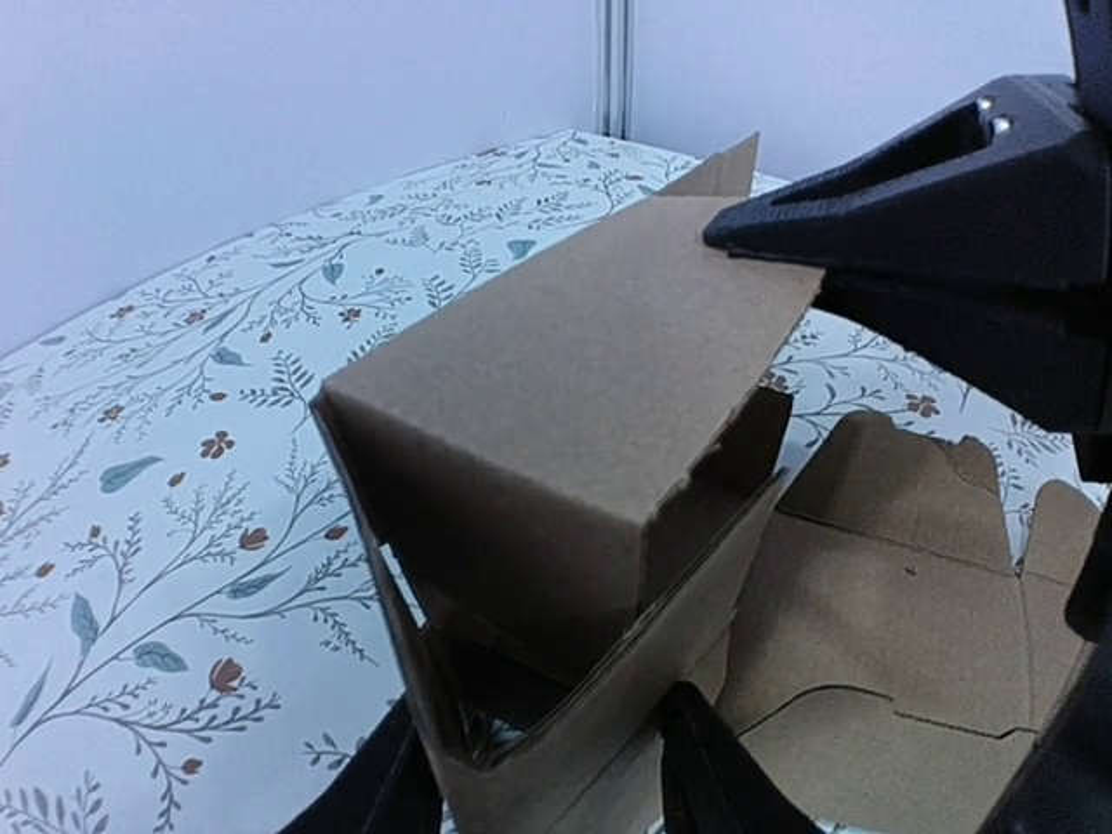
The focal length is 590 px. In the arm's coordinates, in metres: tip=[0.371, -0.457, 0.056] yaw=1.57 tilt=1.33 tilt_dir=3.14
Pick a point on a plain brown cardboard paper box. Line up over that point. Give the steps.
Plain brown cardboard paper box: pixel (574, 400)
Spot straight below the gripper: (552, 714)
Gap right in the image ~ 0.003 m
Gap up in the image ~ 0.020 m
Image right, in the arm's axes = (cos(yaw), sin(yaw)) = (cos(1.57), sin(1.57)) = (0.001, 1.000)
Image up, in the arm's axes = (-sin(yaw), cos(yaw)) = (-1.000, 0.001)
Move = gap right * image right + gap up * image up = 0.003 * (0.001, 1.000) + 0.020 * (-1.000, 0.001) = (-0.020, 0.003) m
Goal = tip + move = (0.371, -0.457) + (-0.020, 0.003) = (0.351, -0.454) m
Length of the move = sqrt((-0.020)**2 + 0.003**2) = 0.02022 m
Lined up already (within 0.02 m)? 0.02022 >= 0.02, so no
